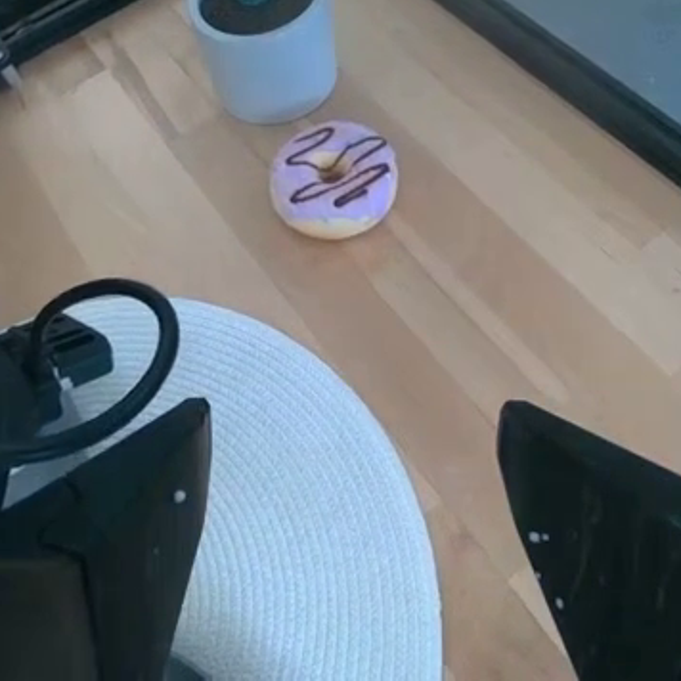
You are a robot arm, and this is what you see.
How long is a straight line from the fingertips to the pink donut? About 315 mm from the pink donut.
